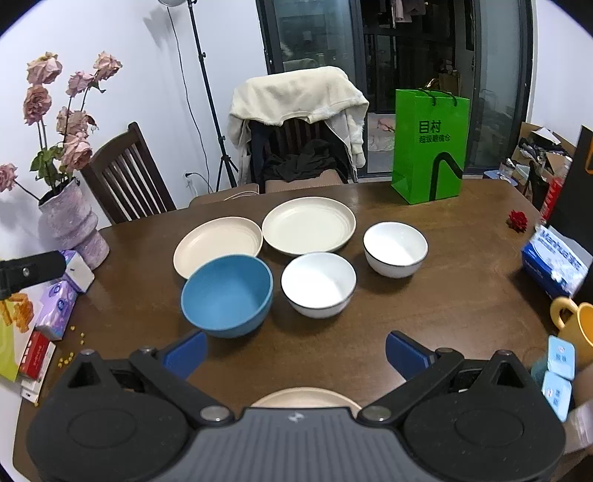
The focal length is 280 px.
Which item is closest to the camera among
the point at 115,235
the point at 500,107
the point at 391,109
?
the point at 115,235

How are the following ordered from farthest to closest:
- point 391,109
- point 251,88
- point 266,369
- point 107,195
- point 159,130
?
point 391,109, point 159,130, point 251,88, point 107,195, point 266,369

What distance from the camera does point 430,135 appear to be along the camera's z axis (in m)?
0.517

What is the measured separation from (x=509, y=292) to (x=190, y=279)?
0.588m

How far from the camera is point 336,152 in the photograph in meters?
1.331

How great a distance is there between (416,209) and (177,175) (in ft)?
4.477

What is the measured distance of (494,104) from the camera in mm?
1683

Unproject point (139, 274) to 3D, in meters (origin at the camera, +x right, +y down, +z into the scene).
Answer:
(-0.371, 0.014, 0.572)

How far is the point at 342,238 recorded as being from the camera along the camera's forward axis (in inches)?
21.93

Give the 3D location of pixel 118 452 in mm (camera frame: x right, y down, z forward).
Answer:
(-35, 36, 36)

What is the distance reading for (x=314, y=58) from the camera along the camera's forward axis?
5.031 ft

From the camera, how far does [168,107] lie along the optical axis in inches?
51.38

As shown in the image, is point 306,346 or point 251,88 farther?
point 251,88

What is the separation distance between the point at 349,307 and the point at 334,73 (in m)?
1.179

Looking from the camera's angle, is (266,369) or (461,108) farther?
(461,108)

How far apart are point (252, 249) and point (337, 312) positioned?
239mm

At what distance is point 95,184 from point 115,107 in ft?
1.313

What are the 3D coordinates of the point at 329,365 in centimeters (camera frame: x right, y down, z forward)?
(4.6, 14.2, 38.4)

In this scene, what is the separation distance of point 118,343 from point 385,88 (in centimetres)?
389.6

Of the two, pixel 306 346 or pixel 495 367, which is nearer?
pixel 495 367

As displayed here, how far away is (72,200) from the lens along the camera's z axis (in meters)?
0.485

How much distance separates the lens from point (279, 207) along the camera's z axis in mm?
629

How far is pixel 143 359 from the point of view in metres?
0.078
